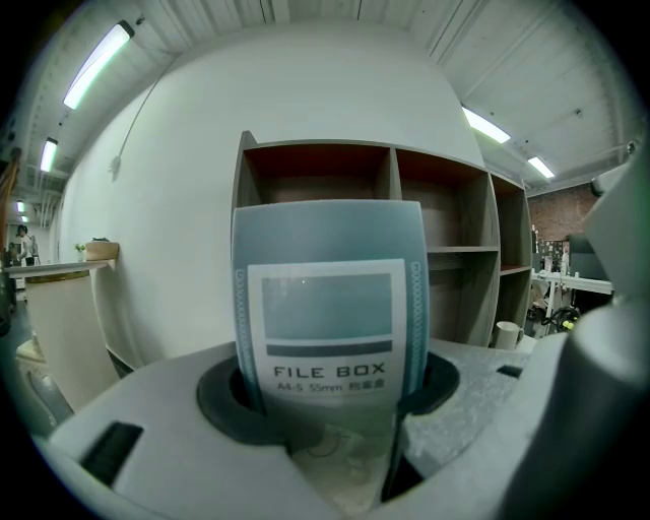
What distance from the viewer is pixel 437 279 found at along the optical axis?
39.2 centimetres

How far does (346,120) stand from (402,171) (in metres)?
0.25

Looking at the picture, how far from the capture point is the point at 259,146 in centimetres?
24.8

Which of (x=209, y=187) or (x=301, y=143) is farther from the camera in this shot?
(x=209, y=187)

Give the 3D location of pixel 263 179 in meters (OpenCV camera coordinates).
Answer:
(-0.169, -0.211, 0.367)

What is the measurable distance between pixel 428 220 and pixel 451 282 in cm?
20.6

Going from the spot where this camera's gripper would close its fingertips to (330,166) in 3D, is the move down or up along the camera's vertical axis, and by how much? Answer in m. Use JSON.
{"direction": "up", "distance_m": 0.274}

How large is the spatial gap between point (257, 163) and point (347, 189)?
0.763 ft

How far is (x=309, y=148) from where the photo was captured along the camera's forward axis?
0.868ft

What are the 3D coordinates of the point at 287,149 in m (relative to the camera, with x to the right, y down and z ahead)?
(-0.077, -0.216, 0.264)

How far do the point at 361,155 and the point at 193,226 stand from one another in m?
0.51

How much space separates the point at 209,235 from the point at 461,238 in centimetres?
77.6

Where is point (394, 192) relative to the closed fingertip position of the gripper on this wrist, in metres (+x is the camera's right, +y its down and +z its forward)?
(0.119, -0.176, 0.151)

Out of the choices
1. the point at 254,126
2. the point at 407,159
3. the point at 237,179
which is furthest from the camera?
the point at 254,126

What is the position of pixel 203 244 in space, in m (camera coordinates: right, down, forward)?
(-0.367, -0.041, 0.384)

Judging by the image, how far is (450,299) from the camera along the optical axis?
1.292 ft

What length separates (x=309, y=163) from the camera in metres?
0.32

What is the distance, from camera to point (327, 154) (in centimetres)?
28.9

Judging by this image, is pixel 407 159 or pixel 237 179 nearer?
pixel 237 179

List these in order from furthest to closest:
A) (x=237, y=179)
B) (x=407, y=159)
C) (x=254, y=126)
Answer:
(x=254, y=126) > (x=407, y=159) > (x=237, y=179)

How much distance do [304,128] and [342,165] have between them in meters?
0.21

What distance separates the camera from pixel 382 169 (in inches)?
11.88

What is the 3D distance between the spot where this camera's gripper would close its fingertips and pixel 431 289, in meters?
0.41

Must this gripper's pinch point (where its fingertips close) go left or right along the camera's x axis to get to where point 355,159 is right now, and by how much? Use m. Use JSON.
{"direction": "right", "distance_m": 0.057}

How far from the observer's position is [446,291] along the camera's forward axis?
393 millimetres

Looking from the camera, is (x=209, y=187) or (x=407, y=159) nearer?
(x=407, y=159)

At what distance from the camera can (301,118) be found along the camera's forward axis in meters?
0.38
